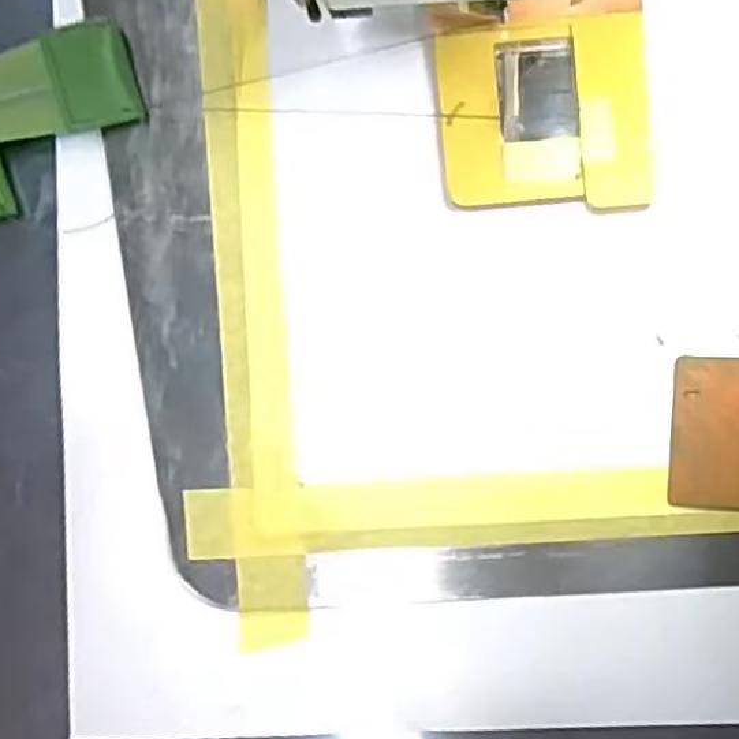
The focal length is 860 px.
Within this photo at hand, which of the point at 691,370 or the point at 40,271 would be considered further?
the point at 40,271

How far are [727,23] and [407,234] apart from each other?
0.132 meters

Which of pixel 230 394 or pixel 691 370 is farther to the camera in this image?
pixel 230 394

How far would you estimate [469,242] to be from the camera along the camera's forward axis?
301 mm

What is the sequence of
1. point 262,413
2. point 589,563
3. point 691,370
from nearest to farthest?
point 691,370, point 262,413, point 589,563

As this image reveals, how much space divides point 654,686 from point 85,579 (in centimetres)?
20.2

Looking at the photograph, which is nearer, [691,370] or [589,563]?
[691,370]

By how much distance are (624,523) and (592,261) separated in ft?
0.302

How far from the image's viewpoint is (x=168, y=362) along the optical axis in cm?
31.7

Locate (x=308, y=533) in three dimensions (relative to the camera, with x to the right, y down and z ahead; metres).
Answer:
(-0.020, 0.058, 0.303)

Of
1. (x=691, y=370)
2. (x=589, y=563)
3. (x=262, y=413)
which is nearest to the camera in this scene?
(x=691, y=370)

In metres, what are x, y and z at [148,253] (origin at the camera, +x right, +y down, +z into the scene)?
(-0.073, -0.039, 0.322)

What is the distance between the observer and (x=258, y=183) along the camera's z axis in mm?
318

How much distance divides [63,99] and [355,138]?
9.8 cm

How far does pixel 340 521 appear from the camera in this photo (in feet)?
0.991

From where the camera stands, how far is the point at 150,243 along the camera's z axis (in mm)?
322

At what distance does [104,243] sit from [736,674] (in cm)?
26.6

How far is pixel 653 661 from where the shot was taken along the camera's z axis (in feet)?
0.921

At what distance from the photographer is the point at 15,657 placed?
31.8 centimetres

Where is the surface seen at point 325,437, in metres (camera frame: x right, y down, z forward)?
(-0.014, 0.025, 0.306)

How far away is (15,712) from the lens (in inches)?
12.44

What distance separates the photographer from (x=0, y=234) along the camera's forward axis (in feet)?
1.099

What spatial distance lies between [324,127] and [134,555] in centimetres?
16.2
